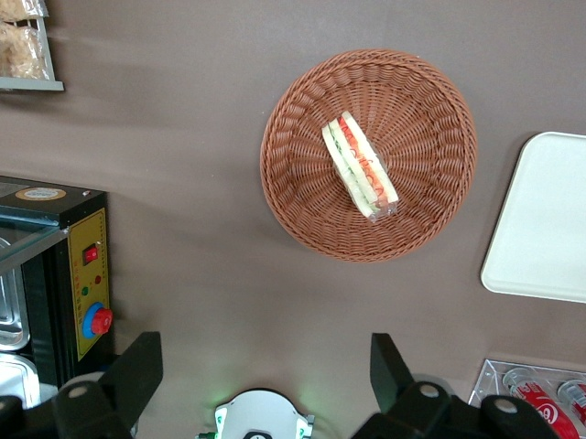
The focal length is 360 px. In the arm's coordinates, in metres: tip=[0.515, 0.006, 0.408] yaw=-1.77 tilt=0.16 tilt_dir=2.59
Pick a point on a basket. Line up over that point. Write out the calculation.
Basket: pixel (409, 110)
Spot straight below the gripper: (300, 176)
Error right in the picture ≈ 0.156 m
Error up in the picture ≈ 0.095 m
Picture right, in the arm's axes = (cos(yaw), sin(yaw)) = (cos(-1.77), sin(-1.77)) = (-0.198, -0.980)
Picture up, in the arm's axes = (-sin(yaw), cos(yaw)) = (0.980, -0.198)
Move = error right · picture right + error up · picture up = 0.156 · (-0.198, -0.980) + 0.095 · (0.980, -0.198) = (0.062, -0.172) m
New position = tip + move = (0.515, 0.006) + (0.062, -0.172) = (0.577, -0.166) m
Length of the move = √(0.062² + (-0.172)²) = 0.183 m
Lined up to begin with (within 0.02 m)? 0.183 ≥ 0.02, so no
